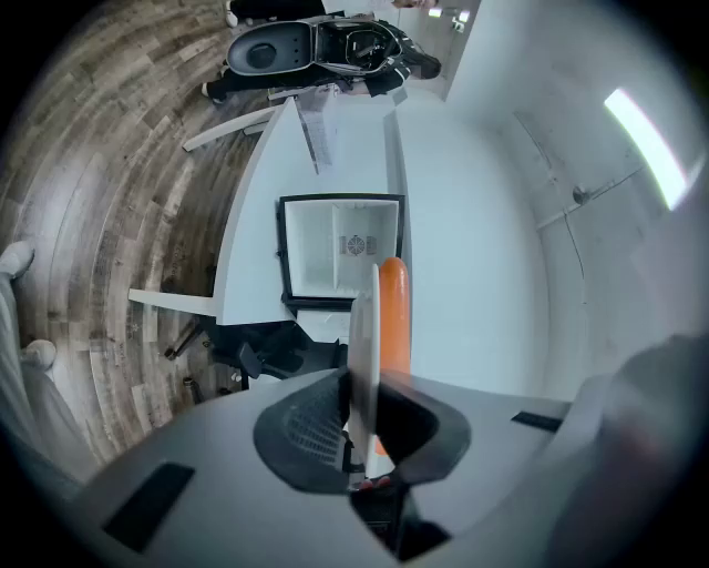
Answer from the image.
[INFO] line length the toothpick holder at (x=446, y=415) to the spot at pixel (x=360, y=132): Can't see any toothpick holder
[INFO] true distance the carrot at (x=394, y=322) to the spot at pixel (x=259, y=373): 812 millimetres
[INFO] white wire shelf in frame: No
